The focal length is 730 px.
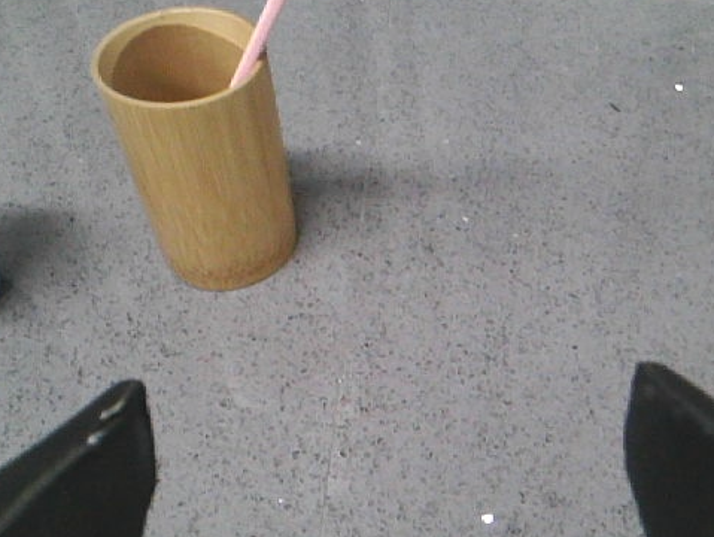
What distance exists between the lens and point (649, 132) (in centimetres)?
48.6

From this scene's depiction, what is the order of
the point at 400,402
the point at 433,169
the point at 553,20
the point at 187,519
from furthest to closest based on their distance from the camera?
the point at 553,20 → the point at 433,169 → the point at 400,402 → the point at 187,519

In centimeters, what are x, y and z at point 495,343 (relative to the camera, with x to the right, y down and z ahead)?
(7.2, 3.9, 38.3)

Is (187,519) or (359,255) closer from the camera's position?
(187,519)

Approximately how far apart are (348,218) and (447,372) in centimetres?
12.1

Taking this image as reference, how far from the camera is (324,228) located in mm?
441

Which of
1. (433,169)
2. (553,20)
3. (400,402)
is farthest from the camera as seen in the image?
(553,20)

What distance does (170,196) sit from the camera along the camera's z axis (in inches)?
13.93

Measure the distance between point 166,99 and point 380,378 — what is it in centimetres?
18.0

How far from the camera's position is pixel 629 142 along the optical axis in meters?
0.480

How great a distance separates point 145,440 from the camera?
0.109m

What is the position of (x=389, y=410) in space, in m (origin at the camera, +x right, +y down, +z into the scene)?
(0.016, 0.069, 0.361)

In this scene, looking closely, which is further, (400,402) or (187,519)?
(400,402)

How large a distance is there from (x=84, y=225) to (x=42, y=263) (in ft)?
0.108

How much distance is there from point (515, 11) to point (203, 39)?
31.7 cm

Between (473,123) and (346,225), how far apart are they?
129 millimetres

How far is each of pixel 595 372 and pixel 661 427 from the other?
0.281 meters

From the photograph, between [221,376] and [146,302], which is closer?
[221,376]

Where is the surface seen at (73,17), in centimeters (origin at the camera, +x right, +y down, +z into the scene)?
(-23.2, -20.6, 60.4)

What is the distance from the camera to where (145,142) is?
32.9 cm

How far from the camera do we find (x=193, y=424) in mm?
361

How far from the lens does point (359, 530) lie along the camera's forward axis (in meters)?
0.326

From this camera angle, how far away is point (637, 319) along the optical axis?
388 mm
